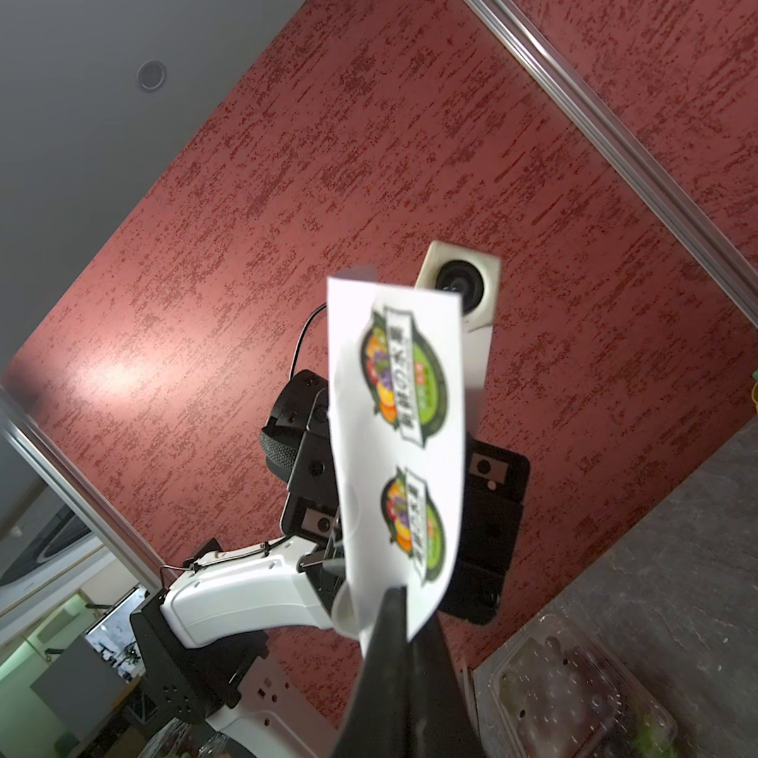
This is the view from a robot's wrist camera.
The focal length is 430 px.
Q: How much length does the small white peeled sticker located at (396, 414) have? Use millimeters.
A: 57
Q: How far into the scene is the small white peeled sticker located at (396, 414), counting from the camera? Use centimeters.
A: 8.1
